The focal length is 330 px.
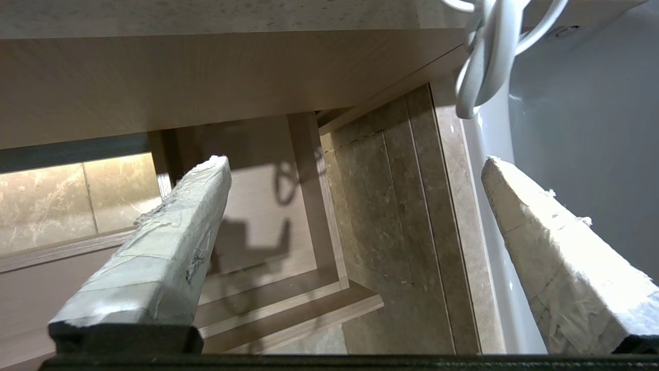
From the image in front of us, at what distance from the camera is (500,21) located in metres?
0.08

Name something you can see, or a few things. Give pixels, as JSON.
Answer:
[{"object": "speckled stone worktop", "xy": [206, 15]}]

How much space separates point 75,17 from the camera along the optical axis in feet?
0.38

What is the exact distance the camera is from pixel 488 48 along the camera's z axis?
0.09 meters
